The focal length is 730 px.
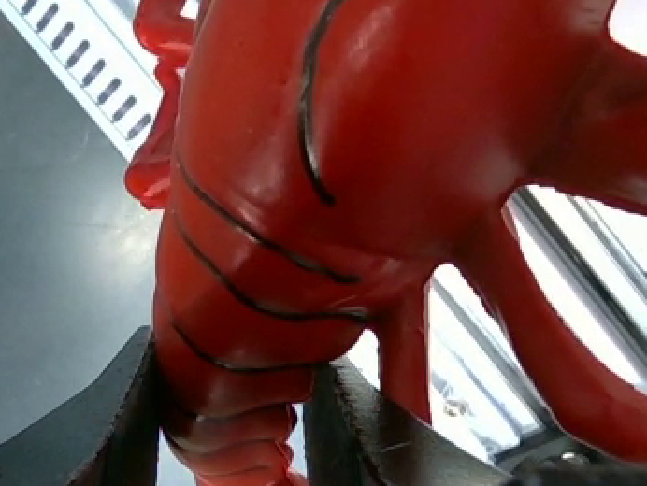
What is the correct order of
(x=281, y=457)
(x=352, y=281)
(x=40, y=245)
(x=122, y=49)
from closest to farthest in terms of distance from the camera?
(x=352, y=281), (x=281, y=457), (x=122, y=49), (x=40, y=245)

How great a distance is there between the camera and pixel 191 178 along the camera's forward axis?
0.100 meters

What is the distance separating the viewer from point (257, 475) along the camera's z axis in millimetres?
140

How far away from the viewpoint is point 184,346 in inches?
4.52

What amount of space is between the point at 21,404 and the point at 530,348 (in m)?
0.416

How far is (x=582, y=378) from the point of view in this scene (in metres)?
0.093

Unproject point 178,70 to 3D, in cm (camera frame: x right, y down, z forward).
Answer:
(-3.0, -3.6, 14.6)

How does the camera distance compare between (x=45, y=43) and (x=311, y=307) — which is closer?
(x=311, y=307)

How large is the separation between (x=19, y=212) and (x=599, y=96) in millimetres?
347

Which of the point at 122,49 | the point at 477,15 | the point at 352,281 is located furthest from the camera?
the point at 122,49

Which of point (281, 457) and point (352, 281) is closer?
point (352, 281)

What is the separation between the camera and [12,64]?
340mm

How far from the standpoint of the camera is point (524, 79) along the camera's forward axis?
0.280 feet

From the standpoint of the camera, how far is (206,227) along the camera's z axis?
3.94 inches

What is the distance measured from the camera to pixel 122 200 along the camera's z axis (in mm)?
356

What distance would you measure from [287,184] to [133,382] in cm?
4.2

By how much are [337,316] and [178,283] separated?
0.025m

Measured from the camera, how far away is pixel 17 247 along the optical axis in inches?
15.20

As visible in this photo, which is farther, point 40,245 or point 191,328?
point 40,245

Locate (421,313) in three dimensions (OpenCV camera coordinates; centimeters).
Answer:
(1.4, 1.0, 11.3)

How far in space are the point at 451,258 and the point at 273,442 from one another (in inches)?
2.05

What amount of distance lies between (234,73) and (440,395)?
0.280m

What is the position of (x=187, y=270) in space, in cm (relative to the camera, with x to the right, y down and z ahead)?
(-2.0, 0.4, 10.7)
